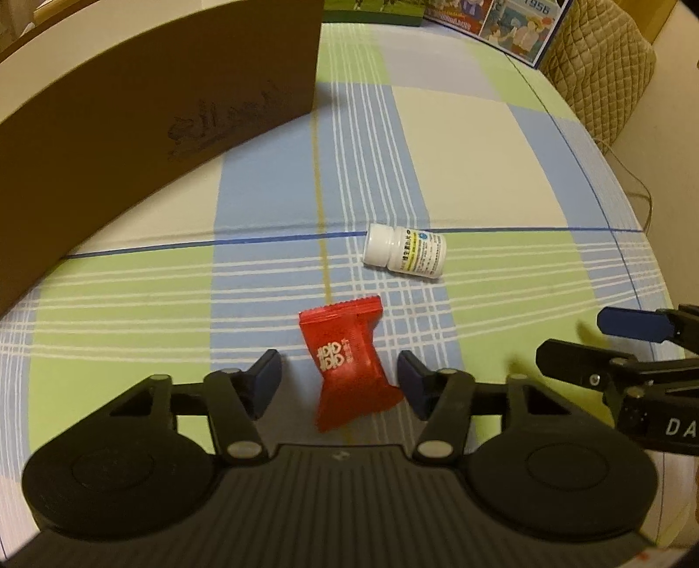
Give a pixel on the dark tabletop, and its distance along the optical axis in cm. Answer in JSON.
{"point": null, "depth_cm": null}
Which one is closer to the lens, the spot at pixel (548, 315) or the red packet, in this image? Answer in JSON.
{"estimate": "red packet"}
